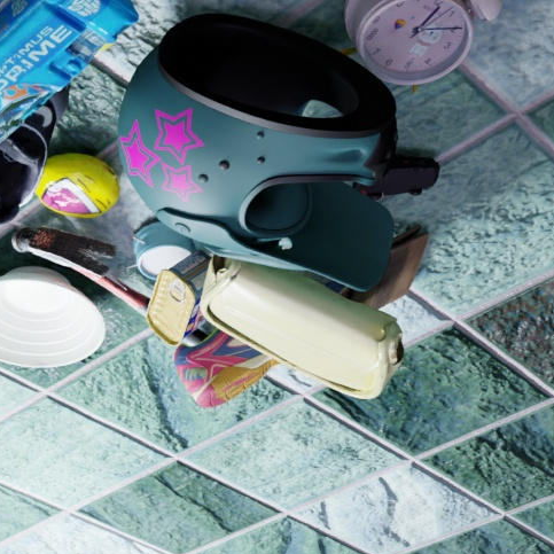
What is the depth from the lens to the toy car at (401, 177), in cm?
110.1
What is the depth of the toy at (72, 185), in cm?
111.1
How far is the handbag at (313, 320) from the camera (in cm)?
109.8
